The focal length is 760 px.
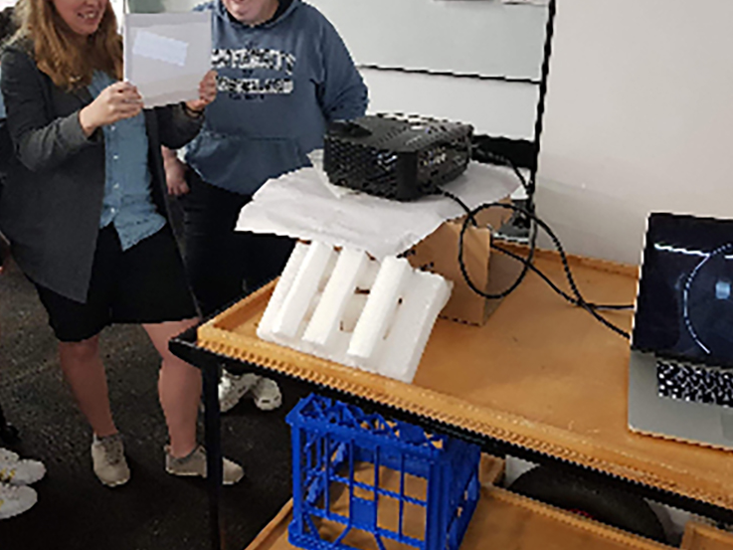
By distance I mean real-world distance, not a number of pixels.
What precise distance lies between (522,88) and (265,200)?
1991 millimetres

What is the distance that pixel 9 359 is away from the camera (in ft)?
8.97

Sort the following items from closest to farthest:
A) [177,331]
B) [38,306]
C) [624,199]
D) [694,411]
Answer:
[694,411] → [624,199] → [177,331] → [38,306]

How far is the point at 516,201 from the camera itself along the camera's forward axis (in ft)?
5.08

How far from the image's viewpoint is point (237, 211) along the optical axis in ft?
6.82

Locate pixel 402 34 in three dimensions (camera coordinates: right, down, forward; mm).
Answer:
(151, -1020, 3185)

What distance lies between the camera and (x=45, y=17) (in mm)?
1562

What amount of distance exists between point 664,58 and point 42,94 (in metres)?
1.26

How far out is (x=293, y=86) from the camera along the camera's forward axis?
2016 millimetres

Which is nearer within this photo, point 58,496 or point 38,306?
point 58,496

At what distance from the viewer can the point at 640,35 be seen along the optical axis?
1.41 m

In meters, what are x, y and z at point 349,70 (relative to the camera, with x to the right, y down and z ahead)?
(-0.05, -0.58, 2.11)

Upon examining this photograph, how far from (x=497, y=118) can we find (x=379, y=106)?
542mm

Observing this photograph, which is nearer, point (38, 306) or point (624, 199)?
point (624, 199)

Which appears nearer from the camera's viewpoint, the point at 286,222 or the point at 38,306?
the point at 286,222

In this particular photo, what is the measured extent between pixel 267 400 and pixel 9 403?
0.85 meters

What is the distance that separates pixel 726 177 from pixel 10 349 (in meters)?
2.47

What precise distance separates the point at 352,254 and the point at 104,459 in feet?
4.12

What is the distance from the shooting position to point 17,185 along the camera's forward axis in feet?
5.50

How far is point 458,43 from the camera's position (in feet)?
10.1

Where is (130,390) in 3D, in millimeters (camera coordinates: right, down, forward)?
(-805, 393, 2575)

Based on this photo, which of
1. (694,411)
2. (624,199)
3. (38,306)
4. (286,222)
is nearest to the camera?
(694,411)

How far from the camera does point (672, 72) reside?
1411mm
